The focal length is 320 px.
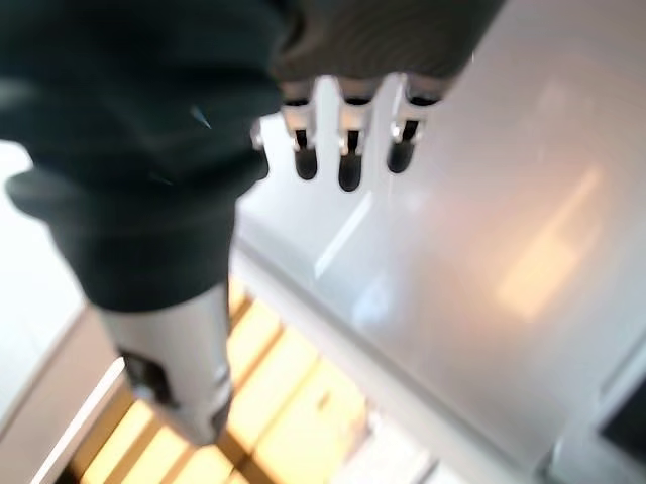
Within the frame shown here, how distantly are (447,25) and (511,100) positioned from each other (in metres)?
0.455

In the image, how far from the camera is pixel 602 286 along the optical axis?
0.410 m

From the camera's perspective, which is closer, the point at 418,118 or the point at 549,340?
the point at 418,118

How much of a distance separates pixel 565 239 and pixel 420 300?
20.3cm

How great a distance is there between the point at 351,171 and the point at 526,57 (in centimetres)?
40.1

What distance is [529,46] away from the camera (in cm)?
40.0

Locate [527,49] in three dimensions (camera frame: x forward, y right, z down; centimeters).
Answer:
(40.1, 27.7, -26.2)

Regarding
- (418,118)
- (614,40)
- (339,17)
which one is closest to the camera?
(339,17)

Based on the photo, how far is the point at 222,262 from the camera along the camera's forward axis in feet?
0.255

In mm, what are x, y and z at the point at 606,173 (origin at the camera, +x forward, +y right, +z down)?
(393, 370, -104)

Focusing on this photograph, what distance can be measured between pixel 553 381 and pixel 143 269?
0.555m

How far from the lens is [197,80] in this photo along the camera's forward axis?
0.166 feet

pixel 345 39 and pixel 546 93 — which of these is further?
pixel 546 93

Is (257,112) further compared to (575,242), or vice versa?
(575,242)

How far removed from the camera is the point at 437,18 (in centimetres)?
6.2

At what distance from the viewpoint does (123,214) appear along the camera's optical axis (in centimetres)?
5.9

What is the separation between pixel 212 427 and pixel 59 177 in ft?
0.291

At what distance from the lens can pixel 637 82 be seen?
36.7cm

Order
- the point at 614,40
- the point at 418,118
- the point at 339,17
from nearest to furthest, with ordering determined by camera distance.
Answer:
the point at 339,17 < the point at 418,118 < the point at 614,40

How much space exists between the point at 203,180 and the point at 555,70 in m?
0.517

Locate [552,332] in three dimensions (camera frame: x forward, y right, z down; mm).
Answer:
(435, 333, 102)

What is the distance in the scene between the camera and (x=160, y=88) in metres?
0.049

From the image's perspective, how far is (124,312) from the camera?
0.237ft
